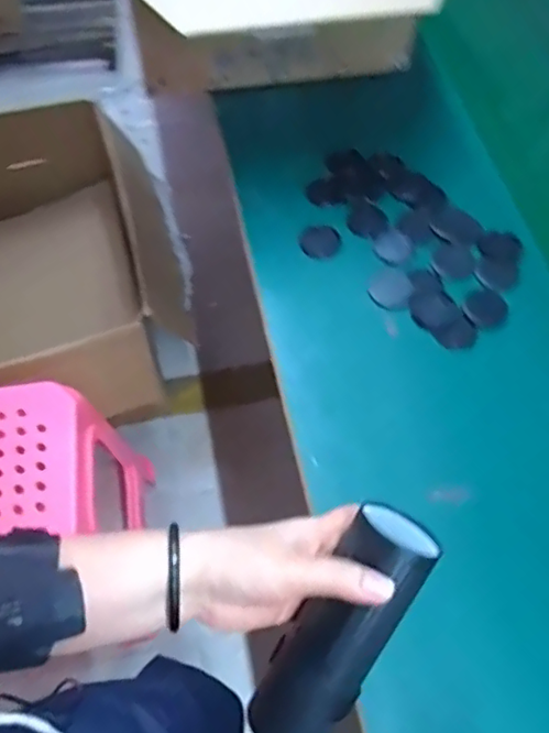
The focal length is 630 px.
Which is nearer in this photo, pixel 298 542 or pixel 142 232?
pixel 298 542

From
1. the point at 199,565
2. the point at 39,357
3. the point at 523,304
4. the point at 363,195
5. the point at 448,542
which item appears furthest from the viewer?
the point at 39,357

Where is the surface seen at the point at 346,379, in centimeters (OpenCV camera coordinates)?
(7.9, 1.4, 69.7)

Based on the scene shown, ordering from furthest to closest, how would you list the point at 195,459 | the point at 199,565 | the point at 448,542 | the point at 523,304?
the point at 195,459
the point at 523,304
the point at 448,542
the point at 199,565

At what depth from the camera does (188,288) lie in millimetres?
1379

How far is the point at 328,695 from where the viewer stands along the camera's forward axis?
0.374m

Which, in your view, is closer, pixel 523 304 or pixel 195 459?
pixel 523 304

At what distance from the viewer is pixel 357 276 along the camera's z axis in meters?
0.755

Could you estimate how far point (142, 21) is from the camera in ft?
2.645

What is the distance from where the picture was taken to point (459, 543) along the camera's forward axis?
64.9cm

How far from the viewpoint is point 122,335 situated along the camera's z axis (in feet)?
3.682

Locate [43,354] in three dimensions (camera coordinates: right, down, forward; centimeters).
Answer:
(-40.5, -2.0, 109.9)

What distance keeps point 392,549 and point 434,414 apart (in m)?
0.349

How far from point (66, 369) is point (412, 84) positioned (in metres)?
0.733

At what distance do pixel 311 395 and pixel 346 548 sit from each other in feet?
1.039

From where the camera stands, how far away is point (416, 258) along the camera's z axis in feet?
2.532

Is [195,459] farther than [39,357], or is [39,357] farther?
[195,459]

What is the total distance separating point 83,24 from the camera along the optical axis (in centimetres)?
209.5

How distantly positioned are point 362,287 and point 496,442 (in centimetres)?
23.1

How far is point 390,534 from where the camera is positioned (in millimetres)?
366

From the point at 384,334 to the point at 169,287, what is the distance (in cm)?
78.4

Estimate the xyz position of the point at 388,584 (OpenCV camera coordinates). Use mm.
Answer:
(62, 118, 336)

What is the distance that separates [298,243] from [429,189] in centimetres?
20.0
